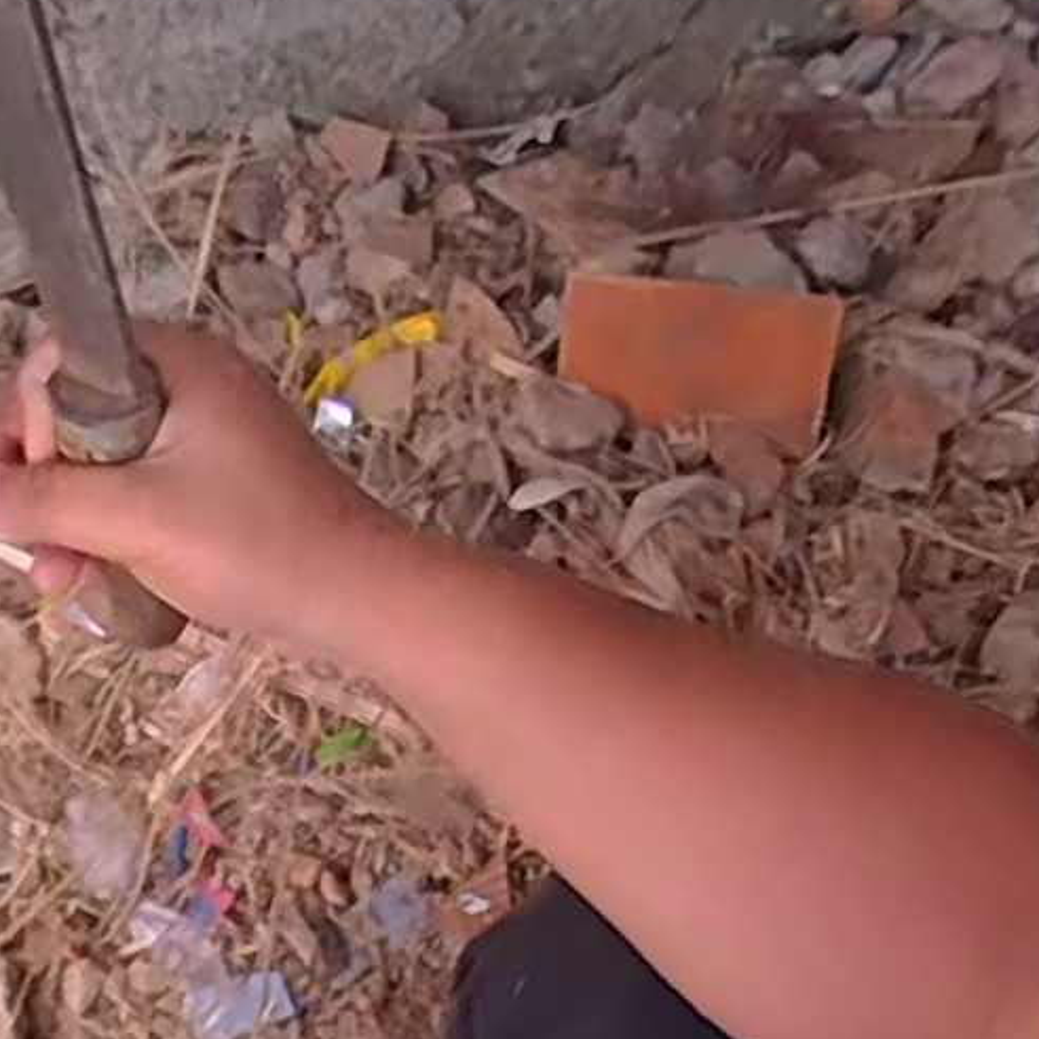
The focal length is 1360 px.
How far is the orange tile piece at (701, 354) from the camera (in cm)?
99.6
